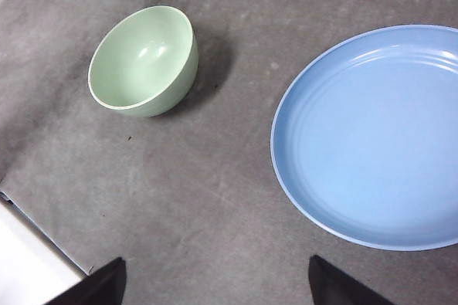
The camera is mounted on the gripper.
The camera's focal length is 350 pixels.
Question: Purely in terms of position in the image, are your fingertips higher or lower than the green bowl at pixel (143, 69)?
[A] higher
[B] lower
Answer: [B]

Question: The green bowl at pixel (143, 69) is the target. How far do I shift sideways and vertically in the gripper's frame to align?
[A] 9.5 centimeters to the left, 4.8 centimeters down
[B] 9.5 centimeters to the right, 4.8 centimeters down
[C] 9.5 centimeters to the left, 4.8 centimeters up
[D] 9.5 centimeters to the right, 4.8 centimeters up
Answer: [C]

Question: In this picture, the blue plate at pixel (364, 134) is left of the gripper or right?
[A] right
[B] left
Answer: [A]

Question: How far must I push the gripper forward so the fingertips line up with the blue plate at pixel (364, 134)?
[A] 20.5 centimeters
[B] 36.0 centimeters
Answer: [A]

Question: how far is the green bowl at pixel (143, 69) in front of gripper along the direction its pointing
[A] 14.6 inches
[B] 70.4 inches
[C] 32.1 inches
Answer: [A]

